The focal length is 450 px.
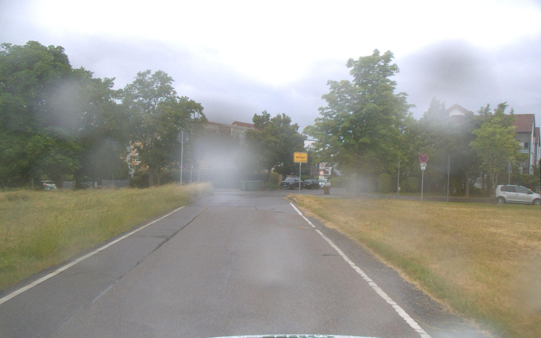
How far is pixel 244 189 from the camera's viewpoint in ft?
165

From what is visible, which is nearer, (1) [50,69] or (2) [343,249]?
(2) [343,249]

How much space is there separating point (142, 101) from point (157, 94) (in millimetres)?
1555

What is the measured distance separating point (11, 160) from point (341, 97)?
2235 centimetres

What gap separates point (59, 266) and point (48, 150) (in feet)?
89.1

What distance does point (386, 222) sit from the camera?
1331cm

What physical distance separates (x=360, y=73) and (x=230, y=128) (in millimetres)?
39407

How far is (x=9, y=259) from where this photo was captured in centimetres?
703

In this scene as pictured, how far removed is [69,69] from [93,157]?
26.2 feet

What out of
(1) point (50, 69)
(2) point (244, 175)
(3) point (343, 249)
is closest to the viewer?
(3) point (343, 249)

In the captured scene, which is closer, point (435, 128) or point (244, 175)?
point (435, 128)

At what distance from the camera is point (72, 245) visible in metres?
9.01

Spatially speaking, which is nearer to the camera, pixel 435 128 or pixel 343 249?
pixel 343 249

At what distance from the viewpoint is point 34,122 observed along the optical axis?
3163cm

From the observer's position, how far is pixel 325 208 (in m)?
17.7

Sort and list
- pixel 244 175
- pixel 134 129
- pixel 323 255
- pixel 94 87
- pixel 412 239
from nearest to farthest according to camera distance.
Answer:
pixel 323 255 < pixel 412 239 < pixel 134 129 < pixel 94 87 < pixel 244 175

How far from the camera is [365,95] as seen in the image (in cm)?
3343

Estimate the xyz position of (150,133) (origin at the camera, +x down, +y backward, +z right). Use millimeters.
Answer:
(-2527, -36207, -9877)

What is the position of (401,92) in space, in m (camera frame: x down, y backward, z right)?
(-4.69, -30.40, 8.43)

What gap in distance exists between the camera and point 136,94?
126 ft

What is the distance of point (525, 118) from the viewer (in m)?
56.3

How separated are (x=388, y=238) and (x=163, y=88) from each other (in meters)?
30.8

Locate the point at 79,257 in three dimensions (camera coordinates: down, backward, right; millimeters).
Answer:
(1566, -8173, -3513)
